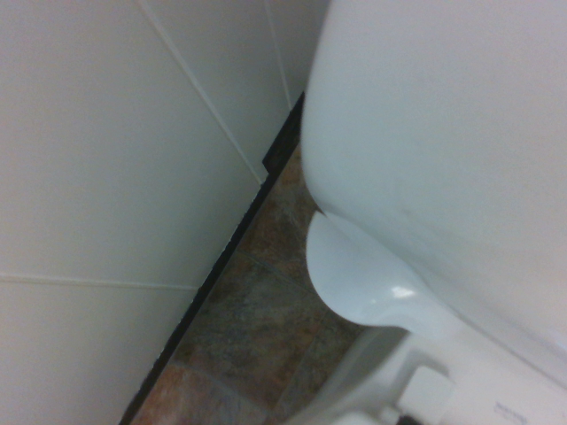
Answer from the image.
- For this image, determine the depth of the point at (128, 259). Tell me briefly.
- About 456 millimeters.
- closer to camera: the point at (330, 197) or the point at (426, 396)? Answer in a sentence.
- The point at (330, 197) is closer to the camera.
- Figure out whether the point at (326, 63) or the point at (86, 211) is nearer the camera. Answer in a sentence.
- That would be the point at (326, 63).
- nearer the camera? the point at (62, 278) or the point at (196, 401)
Answer in a sentence.
- The point at (62, 278) is closest.
- distance the point at (86, 211) and the point at (128, 259)
Tell me briefly.
- 107 millimeters
- I want to know how far the point at (426, 396) is from the point at (196, 401). Tell me briefly.
- 429 millimeters or so.
- Kindly provide the distance between the point at (62, 278) and the point at (330, 197). Answer in a sentence.
- The distance is about 265 millimeters.
